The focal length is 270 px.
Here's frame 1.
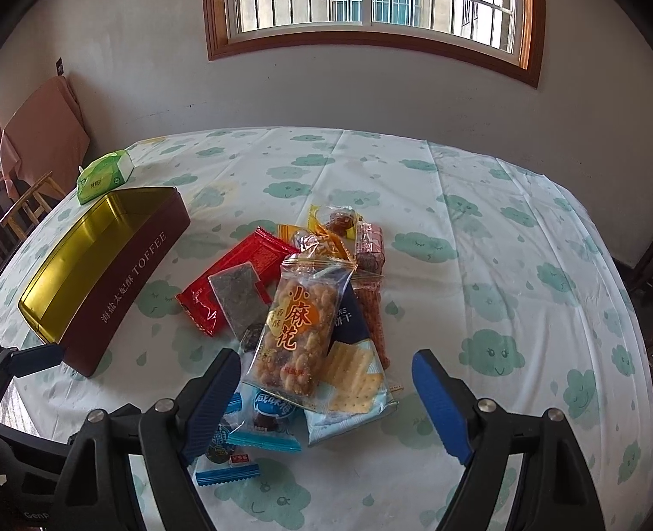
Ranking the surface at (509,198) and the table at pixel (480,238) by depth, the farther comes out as the surface at (509,198).
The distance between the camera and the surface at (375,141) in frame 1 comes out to 19.0 in.
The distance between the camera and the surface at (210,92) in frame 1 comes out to 43.0 in.
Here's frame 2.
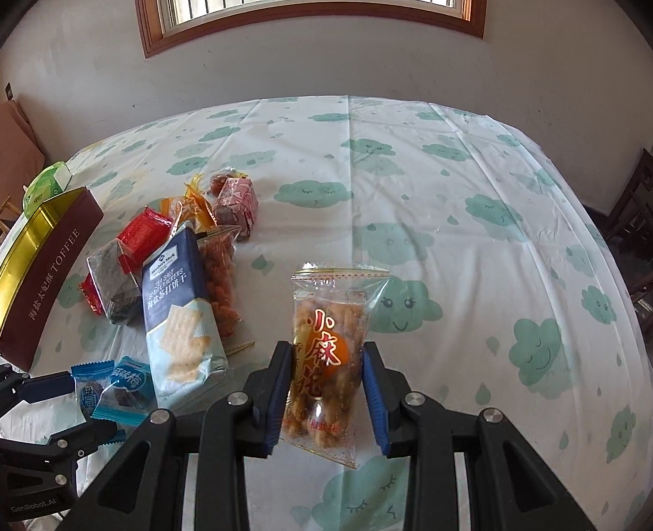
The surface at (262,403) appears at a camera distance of 3.0 in.
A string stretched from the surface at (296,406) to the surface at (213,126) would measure 18.0 in.
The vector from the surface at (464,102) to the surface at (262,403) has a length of 51.4 in.
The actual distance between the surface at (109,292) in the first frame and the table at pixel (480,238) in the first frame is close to 16.0 in.
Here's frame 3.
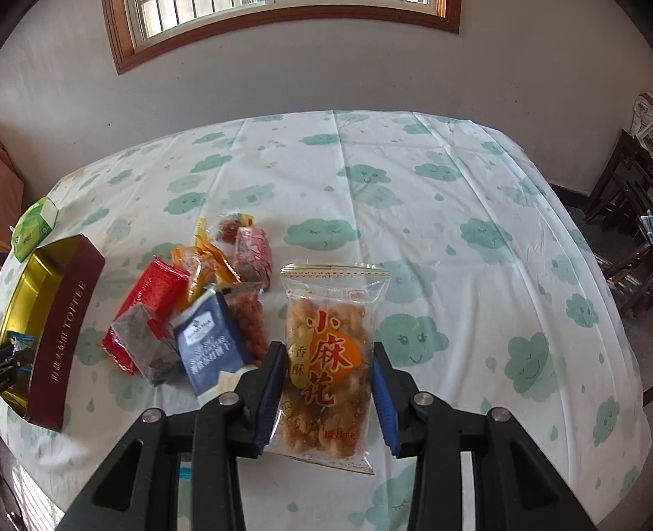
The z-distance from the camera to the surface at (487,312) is 8.0 in.
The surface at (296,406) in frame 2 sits 4.3 in from the camera.
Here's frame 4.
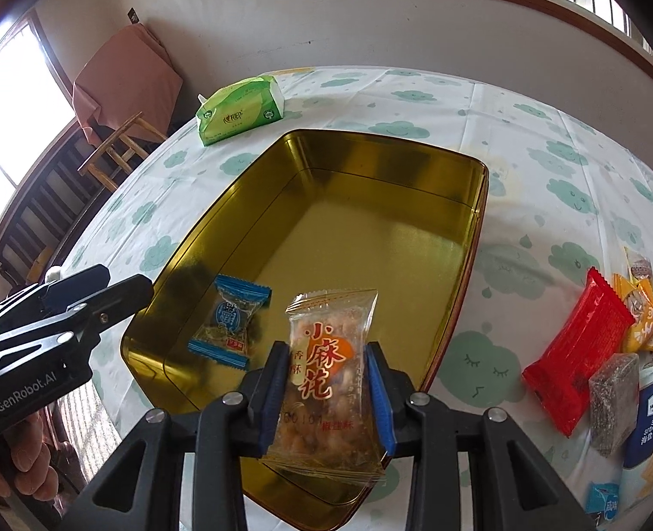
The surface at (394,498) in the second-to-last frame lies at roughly 4.8 in from the camera.
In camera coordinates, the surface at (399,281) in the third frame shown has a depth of 8.9 in.
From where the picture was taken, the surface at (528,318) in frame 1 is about 7.9 in away.
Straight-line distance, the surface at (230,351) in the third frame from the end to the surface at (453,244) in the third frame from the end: 7.3 in.
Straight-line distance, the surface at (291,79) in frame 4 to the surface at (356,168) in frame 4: 16.7 in.
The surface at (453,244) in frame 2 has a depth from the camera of 7.9 in.
